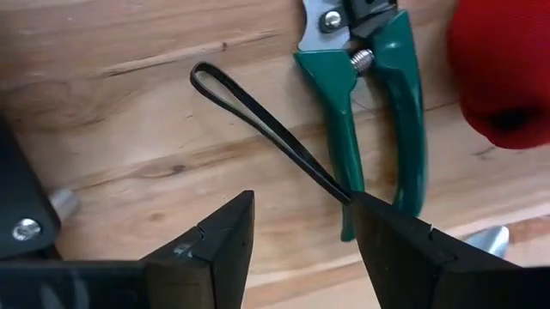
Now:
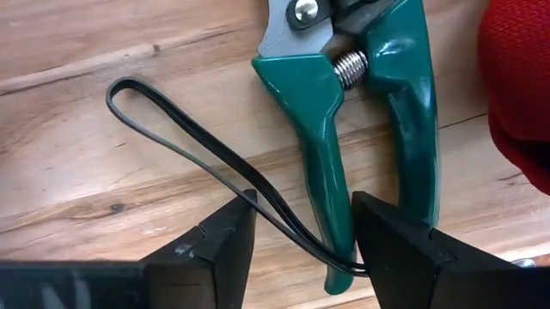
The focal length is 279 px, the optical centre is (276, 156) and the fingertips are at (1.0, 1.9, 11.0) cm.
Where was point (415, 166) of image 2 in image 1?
[409, 142]
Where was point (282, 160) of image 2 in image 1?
[311, 132]
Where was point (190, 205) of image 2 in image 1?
[235, 169]
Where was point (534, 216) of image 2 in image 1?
[506, 186]
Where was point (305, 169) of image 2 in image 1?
[329, 141]
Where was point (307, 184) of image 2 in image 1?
[330, 154]
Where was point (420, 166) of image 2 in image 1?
[413, 143]
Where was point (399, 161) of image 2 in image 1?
[397, 137]
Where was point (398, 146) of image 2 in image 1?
[396, 124]
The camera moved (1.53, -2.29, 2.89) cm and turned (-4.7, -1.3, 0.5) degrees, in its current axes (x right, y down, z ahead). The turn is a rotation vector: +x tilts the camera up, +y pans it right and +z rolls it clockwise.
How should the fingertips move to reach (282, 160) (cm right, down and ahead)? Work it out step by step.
In image 1: (311, 132)
Lens distortion: small
With the camera's turn undone = (311, 132) rotated by (4.7, 1.3, -0.5) degrees = (318, 108)
Parallax in y = 108 - 160 = -52 px
Pixels from centre = 108 - 156 = -48 px
Depth = (focal length × move down - pixels from centre × move ahead) / parallax = (279 × (-2.29) - (-48) × 2.89) / (-52) = (-638.91 - (-138.72)) / (-52) = -500.19 / (-52) = 9.6 cm
Right of the camera = (x - centre x) × depth / focal length = (282 - 276) × 9.6 / 279 = 0.2 cm
Down from the camera = (y - centre y) × depth / focal length = (160 - 156) × 9.6 / 279 = 0.1 cm
From the fingertips = (right, down, depth) - fingertips = (0.2, 0.1, 9.6) - (1.0, 1.9, 11.0) = (-0.8, -1.8, -1.4) cm
If I closed now, would that point be between the fingertips? no
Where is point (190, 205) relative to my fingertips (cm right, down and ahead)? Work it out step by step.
In image 1: (235, 169)
Lens distortion: small
With the camera's turn undone = (235, 169) rotated by (4.7, 1.3, -0.5) degrees = (241, 146)
Parallax in y = 146 - 205 = -59 px
Pixels from centre = 146 - 156 = -10 px
Depth = (focal length × move down - pixels from centre × move ahead) / parallax = (279 × (-2.29) - (-10) × 2.89) / (-59) = (-638.91 - (-28.9)) / (-59) = -610.01 / (-59) = 10.3 cm
Right of the camera = (x - centre x) × depth / focal length = (190 - 276) × 10.3 / 279 = -3.2 cm
Down from the camera = (y - centre y) × depth / focal length = (205 - 156) × 10.3 / 279 = 1.8 cm
From the fingertips = (right, down, depth) - fingertips = (-3.2, 1.8, 10.3) - (1.0, 1.9, 11.0) = (-4.2, -0.1, -0.7) cm
If I closed now, would that point be between the fingertips? maybe
